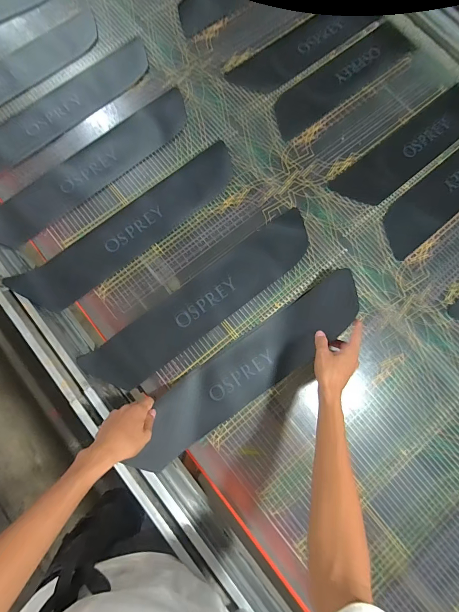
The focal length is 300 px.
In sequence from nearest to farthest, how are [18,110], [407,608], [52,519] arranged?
[52,519] < [407,608] < [18,110]

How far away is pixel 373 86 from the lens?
0.79 meters

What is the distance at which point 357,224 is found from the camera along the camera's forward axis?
0.70 metres

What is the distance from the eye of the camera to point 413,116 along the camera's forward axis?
0.76 metres

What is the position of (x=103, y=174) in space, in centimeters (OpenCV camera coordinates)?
(-29.8, -31.2, 71.0)

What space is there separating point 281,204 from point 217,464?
0.59m

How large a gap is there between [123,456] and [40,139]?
75.0cm

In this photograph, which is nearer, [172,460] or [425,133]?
[172,460]

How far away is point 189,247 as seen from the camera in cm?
67.9

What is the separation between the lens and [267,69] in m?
0.79

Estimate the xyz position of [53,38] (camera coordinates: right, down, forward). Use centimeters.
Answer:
(-47.3, -71.8, 80.4)

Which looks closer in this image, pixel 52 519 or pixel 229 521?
pixel 52 519

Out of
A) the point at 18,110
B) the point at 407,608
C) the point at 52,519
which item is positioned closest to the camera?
the point at 52,519

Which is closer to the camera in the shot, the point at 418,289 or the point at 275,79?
the point at 418,289

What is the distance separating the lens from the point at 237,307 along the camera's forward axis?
65.4cm

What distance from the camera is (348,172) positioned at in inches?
28.53

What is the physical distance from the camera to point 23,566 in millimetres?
329

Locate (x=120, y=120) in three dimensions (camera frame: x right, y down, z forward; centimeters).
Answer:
(-27.6, -46.8, 75.6)

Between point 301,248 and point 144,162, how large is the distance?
429mm

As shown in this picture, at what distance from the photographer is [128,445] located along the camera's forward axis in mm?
457

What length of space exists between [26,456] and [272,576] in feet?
3.68

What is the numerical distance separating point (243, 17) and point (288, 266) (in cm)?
74.3

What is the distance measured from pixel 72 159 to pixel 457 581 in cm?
122.2
